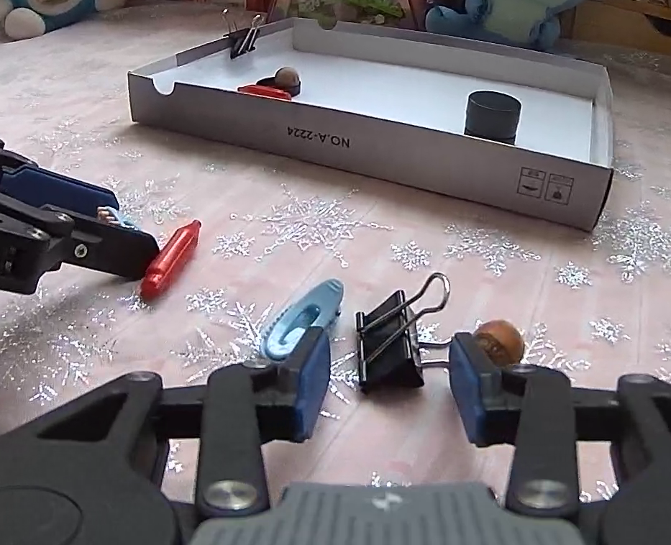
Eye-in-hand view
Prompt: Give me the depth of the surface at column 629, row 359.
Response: 17.7 cm

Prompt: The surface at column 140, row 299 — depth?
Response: 20.2 cm

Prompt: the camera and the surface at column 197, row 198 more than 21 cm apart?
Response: Yes

